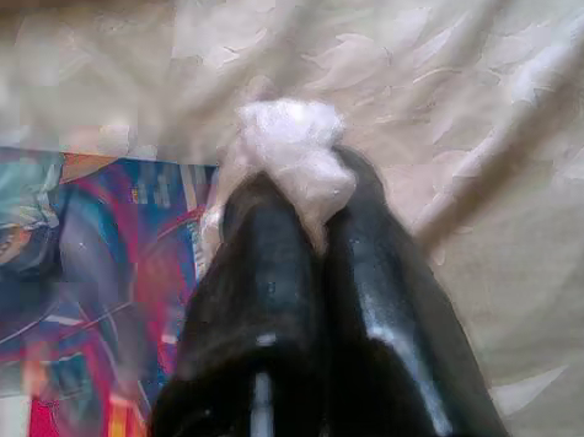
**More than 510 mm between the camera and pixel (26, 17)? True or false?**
false

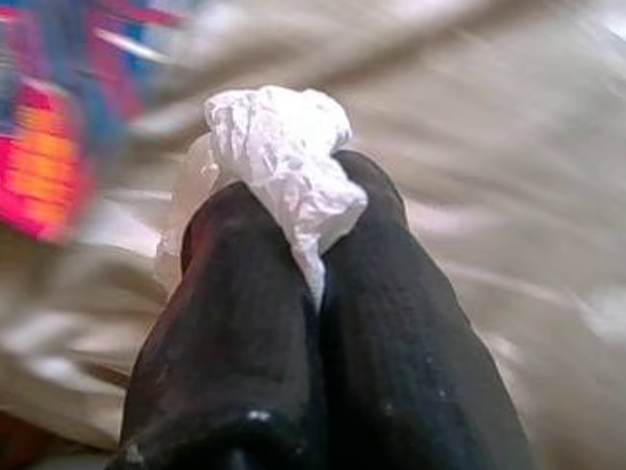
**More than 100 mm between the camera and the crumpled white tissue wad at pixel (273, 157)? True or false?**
false

